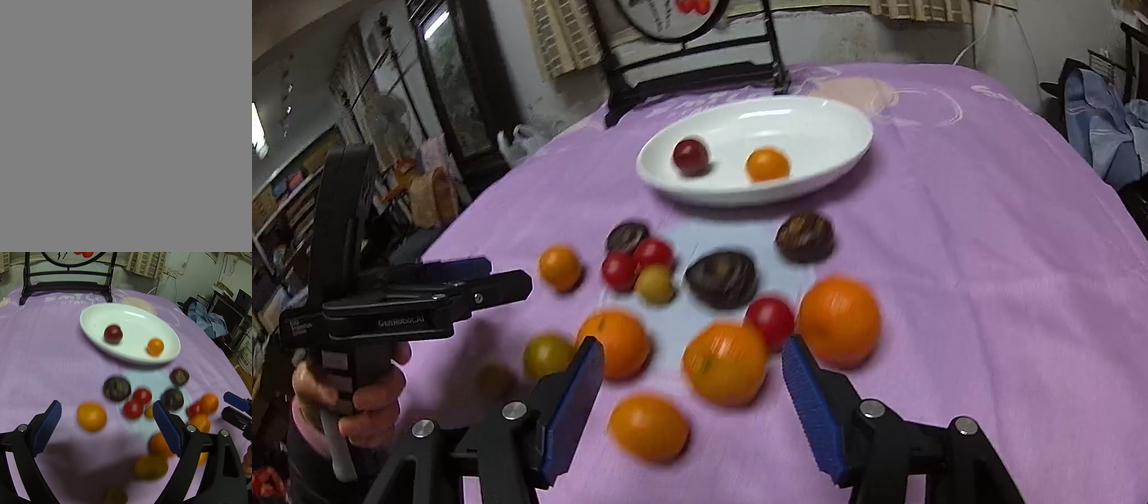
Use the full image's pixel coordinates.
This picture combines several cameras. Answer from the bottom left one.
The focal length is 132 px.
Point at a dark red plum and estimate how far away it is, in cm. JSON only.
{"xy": [113, 334], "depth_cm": 24.5}
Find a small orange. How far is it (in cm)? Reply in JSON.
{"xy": [155, 346], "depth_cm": 25.0}
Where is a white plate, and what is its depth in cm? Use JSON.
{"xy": [171, 330], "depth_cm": 32.6}
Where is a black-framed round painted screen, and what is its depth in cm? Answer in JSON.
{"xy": [72, 262], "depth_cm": 35.9}
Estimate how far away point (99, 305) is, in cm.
34.4
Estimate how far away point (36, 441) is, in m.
0.061
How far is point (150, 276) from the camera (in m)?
0.841
